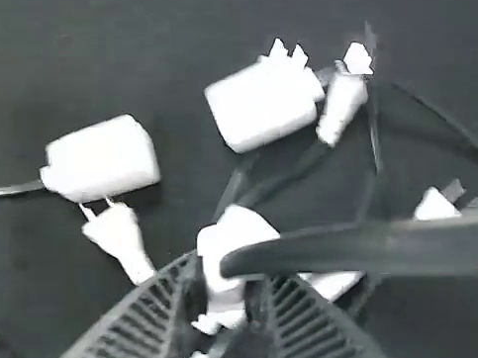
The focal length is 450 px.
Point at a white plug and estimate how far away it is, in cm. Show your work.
Position in the image: (113, 230)
Endpoints: (106, 251), (137, 219)
Size in pixels = sqrt((137 - 106)^2 + (251 - 219)^2) = 45 px
Actual size: about 2.2 cm
Depth = focal length * actual size / size in pixels = 450 * 2.2 / 45 = 22.0 cm
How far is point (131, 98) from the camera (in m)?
0.260
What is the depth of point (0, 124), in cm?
25.8
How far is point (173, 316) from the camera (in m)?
0.101
